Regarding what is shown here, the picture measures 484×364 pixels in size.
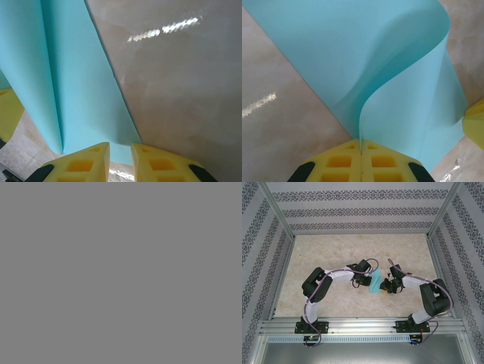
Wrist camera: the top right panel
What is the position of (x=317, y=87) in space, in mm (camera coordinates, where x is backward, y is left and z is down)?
(-85, 24, -3)

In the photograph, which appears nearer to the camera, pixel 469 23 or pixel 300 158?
pixel 300 158

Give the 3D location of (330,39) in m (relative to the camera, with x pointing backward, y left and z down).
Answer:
(-0.083, 0.017, -0.029)

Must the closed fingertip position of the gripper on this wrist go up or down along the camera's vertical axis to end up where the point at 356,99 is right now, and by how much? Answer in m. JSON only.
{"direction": "up", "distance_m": 0.029}

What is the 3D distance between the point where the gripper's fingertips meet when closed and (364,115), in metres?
0.020

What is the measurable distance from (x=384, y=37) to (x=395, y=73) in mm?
25

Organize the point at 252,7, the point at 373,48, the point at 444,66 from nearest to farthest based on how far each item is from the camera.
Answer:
1. the point at 252,7
2. the point at 373,48
3. the point at 444,66

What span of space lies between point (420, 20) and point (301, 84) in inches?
3.56

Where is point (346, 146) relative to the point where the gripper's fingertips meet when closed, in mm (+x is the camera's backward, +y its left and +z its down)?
(14, 9, -5)

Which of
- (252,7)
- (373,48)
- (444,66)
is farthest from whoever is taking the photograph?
(444,66)

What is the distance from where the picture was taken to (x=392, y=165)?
0.069 m

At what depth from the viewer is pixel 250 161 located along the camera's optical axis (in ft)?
0.255

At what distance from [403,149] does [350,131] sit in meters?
0.046

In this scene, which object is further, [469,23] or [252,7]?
[469,23]

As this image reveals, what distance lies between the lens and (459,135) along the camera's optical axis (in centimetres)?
13.4

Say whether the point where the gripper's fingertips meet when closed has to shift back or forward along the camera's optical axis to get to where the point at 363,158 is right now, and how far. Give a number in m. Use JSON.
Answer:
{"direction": "back", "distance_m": 0.027}

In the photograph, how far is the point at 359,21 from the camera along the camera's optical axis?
0.288 feet

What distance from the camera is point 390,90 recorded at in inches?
4.02

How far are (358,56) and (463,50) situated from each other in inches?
3.64

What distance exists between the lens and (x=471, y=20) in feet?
0.393

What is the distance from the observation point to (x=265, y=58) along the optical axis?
7.4cm

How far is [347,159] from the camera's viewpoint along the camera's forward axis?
7.1cm

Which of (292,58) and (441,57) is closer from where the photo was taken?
(292,58)

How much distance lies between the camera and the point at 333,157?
0.070 m

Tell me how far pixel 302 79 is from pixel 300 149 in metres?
0.041

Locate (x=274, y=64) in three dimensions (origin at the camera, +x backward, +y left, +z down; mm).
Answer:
(-75, 44, -14)
